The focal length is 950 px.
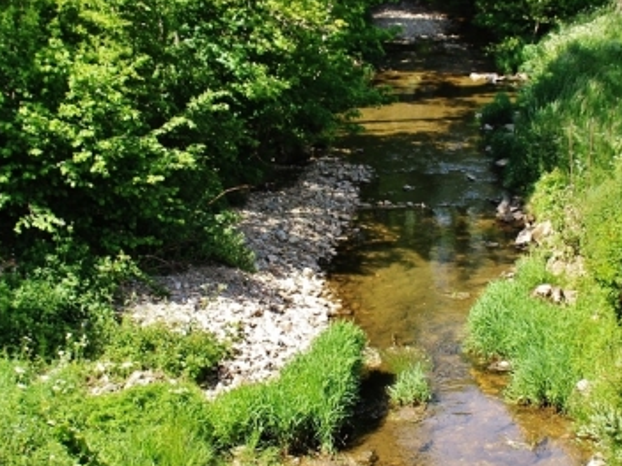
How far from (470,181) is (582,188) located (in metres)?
4.00

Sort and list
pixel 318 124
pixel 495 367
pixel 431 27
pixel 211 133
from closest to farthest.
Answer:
pixel 495 367, pixel 211 133, pixel 318 124, pixel 431 27

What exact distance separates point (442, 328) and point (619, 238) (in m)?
2.64

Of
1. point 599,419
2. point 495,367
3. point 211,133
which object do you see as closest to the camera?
point 599,419

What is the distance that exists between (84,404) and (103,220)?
3625mm

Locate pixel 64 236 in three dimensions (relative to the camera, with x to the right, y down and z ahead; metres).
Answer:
(-2.94, 0.04, 11.82)

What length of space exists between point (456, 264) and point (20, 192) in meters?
6.54

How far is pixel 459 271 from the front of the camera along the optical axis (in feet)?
47.3

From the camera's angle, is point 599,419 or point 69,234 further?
point 69,234

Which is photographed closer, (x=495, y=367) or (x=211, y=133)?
(x=495, y=367)

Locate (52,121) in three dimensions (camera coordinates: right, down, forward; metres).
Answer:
(-3.01, -1.31, 11.50)

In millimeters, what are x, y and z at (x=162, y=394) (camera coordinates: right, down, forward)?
(-1493, 1636, 9854)

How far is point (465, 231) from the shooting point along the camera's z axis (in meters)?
16.0

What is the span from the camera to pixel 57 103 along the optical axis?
39.9 feet

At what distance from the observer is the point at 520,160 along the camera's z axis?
58.2 feet

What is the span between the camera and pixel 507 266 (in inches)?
569

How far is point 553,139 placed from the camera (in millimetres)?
16992

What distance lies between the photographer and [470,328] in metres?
12.2

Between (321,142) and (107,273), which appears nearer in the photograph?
(107,273)

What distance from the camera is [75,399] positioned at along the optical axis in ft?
30.8

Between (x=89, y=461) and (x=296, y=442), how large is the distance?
501 centimetres

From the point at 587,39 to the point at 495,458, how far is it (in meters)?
15.8

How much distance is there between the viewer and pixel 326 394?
410 inches
